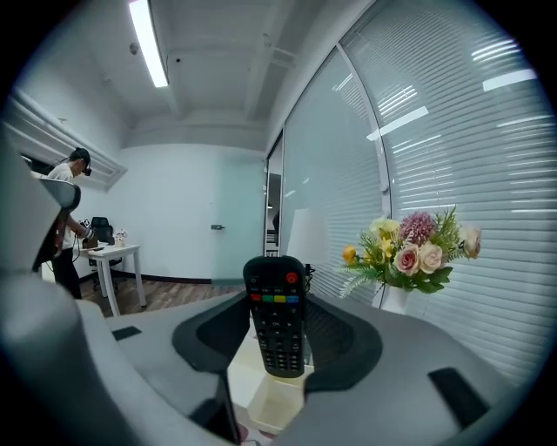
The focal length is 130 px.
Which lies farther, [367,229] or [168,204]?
[168,204]

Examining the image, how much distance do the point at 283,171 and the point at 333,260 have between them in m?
1.166

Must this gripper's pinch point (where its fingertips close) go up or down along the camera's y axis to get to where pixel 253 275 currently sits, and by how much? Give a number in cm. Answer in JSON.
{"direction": "up", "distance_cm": 1.9}

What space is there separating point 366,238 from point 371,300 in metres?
0.333

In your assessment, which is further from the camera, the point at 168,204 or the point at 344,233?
the point at 168,204

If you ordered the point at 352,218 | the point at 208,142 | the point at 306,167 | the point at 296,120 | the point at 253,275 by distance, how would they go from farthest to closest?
1. the point at 208,142
2. the point at 296,120
3. the point at 306,167
4. the point at 352,218
5. the point at 253,275

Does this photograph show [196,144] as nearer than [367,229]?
No

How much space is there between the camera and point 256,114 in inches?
90.24

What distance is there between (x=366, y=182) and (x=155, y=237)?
280.6 centimetres

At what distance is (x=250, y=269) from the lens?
0.297 feet

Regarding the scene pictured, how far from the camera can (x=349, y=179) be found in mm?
563

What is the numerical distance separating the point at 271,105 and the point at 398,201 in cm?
304.9

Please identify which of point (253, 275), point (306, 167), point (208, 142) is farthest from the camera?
point (208, 142)

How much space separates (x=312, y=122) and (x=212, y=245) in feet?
7.040

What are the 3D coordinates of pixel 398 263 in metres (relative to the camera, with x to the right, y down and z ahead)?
(0.174, 0.050, 0.148)

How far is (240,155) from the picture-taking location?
220.8cm

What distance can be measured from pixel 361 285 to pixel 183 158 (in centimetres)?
291.2

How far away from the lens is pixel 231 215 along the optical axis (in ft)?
7.087

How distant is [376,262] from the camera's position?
23.5 centimetres

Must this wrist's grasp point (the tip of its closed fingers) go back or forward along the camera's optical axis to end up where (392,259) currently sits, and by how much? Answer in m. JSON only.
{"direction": "forward", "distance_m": 0.091}

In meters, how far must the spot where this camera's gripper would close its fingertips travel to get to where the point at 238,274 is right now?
2.328

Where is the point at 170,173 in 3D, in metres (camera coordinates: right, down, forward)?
(-1.892, -0.962, 1.823)

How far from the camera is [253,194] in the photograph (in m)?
2.284

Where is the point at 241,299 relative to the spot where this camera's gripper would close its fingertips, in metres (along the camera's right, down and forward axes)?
(-0.019, -0.003, -0.022)

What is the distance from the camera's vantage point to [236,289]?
2047mm

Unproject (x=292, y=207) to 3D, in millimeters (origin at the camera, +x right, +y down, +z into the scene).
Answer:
(132, -187, 1166)

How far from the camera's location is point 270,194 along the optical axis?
236.9cm
